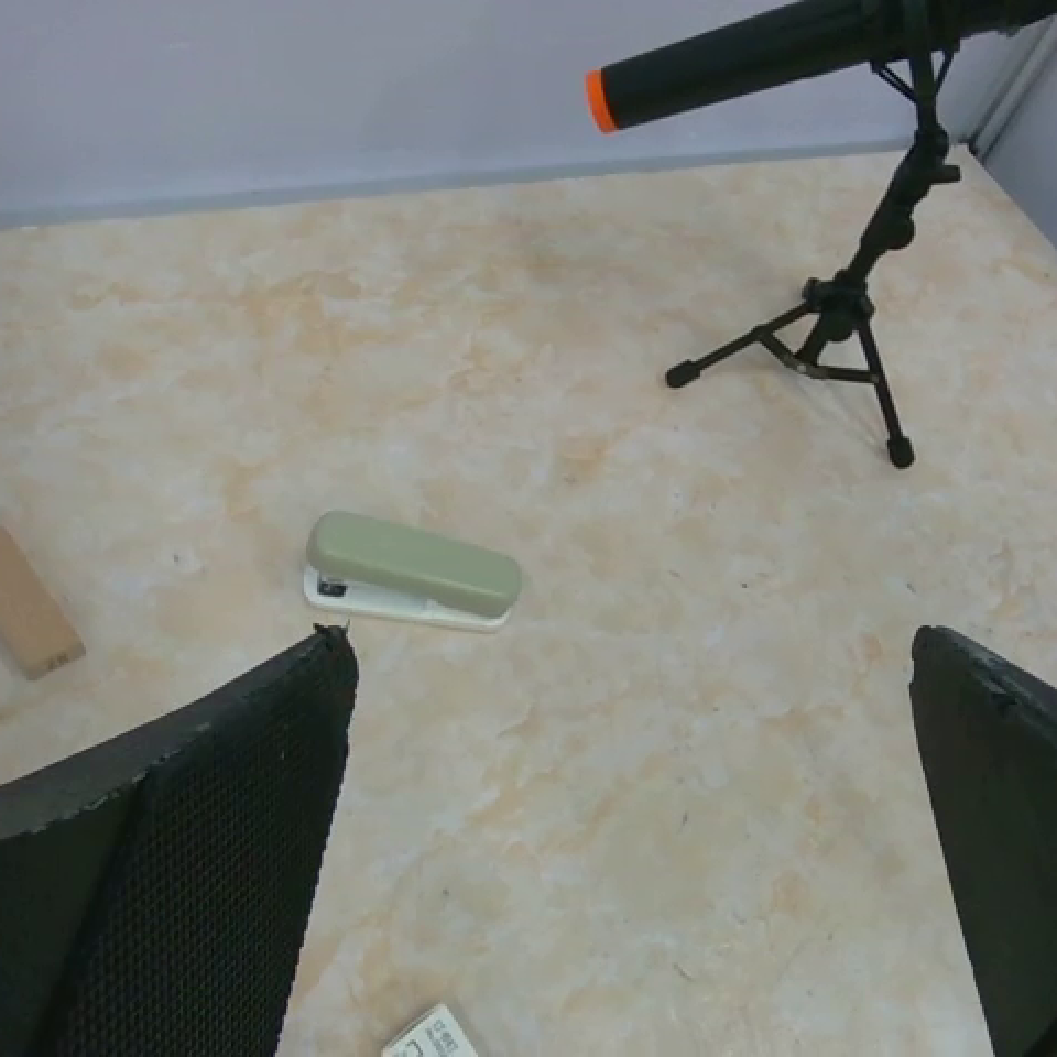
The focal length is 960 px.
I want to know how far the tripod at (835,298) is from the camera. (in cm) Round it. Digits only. 60
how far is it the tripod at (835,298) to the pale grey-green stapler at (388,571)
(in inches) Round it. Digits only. 13
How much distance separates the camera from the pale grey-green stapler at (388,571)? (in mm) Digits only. 458
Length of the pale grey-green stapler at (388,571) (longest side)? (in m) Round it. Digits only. 0.10
